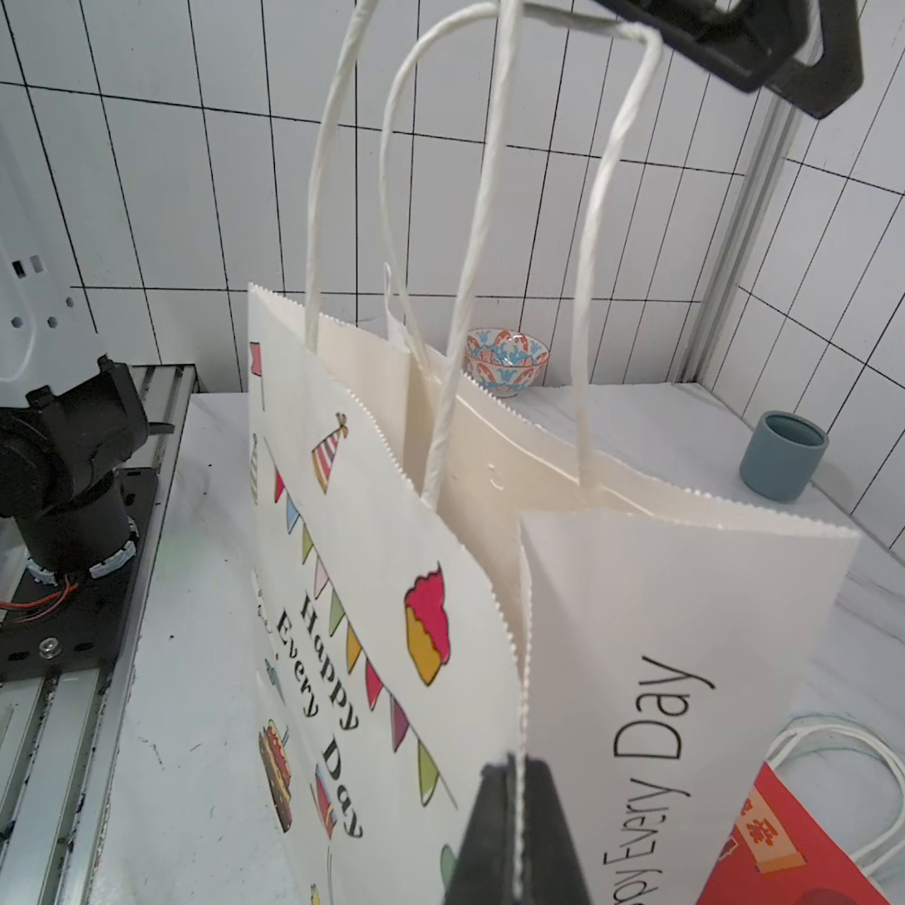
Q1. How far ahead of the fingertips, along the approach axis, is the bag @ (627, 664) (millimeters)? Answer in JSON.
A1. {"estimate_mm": 30}

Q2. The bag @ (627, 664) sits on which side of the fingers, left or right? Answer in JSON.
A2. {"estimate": "right"}

